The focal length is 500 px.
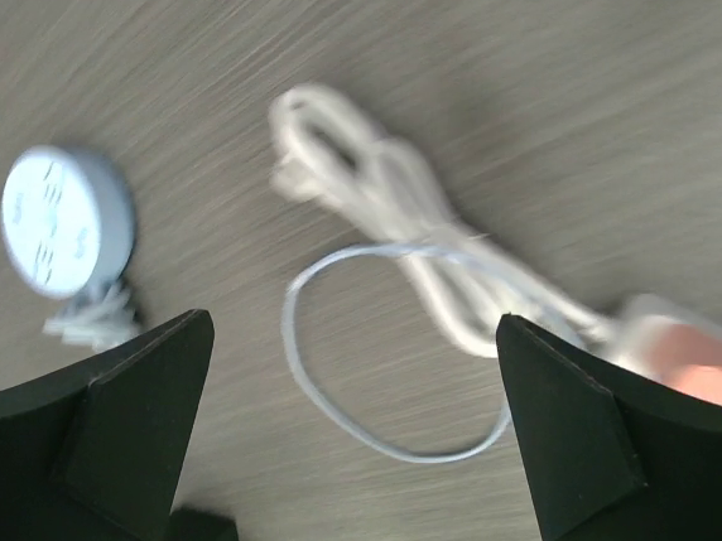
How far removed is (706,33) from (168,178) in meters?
0.308

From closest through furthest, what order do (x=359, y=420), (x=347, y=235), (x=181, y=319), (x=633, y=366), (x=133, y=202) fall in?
(x=181, y=319)
(x=633, y=366)
(x=347, y=235)
(x=359, y=420)
(x=133, y=202)

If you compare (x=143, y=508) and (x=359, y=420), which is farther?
(x=359, y=420)

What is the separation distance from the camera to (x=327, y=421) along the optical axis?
336 mm

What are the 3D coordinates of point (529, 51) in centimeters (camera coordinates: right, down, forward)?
(8.1, -10.5, 23.4)

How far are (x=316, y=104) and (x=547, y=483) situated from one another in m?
0.205

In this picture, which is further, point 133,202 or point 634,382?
point 133,202

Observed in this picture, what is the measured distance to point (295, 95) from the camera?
9.82 inches

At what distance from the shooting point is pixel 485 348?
10.28 inches

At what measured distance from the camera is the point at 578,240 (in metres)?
0.248

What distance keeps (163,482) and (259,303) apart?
22.0 cm

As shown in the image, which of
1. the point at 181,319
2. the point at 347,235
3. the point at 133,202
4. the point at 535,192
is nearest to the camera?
the point at 181,319

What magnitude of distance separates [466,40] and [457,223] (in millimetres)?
92

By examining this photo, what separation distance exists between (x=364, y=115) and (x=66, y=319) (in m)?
0.238

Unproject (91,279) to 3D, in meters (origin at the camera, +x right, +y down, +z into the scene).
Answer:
(-0.186, 0.006, 0.338)

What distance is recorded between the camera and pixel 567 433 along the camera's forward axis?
0.099m

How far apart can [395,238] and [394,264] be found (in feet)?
0.125

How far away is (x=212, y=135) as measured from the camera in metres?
0.312

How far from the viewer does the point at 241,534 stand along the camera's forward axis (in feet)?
1.301

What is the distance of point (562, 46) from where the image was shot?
0.228 metres

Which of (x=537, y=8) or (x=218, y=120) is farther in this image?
(x=218, y=120)

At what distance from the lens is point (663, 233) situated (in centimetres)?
23.3

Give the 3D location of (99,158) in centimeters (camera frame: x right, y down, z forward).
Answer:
(-18.6, -8.0, 34.7)
